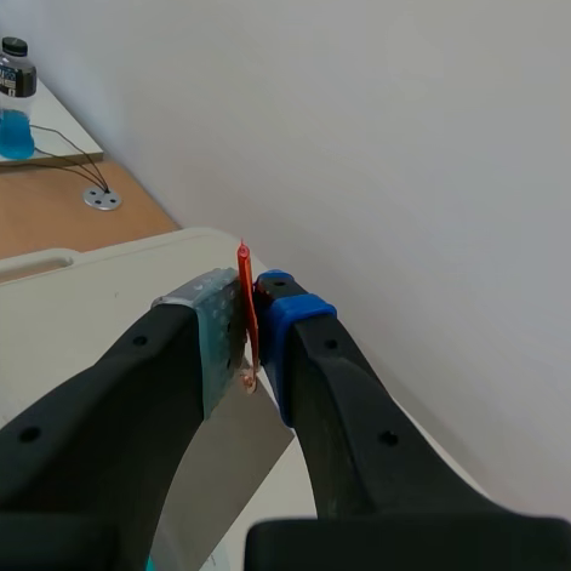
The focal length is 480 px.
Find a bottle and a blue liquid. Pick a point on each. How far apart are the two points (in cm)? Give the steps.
Bottle: at (15, 70), depth ≈ 82.4 cm
Blue liquid: at (15, 143), depth ≈ 92.9 cm
Offset in the image plane ≈ 11.6 cm
Depth offset = 92.9 − 82.4 = 10.5 cm
Total distance = √(offset in the image plane² + depth offset²) = √(11.6² + 10.5²) = 15.6 cm
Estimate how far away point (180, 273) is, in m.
0.577
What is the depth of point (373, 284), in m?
0.690
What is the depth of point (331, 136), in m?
0.669
